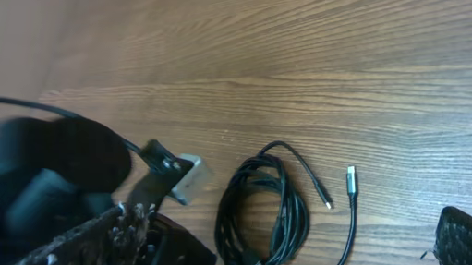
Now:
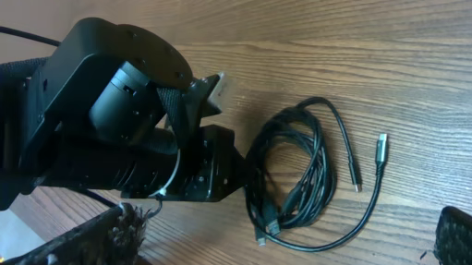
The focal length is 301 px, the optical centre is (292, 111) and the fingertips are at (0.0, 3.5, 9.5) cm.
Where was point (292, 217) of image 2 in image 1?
[272, 257]
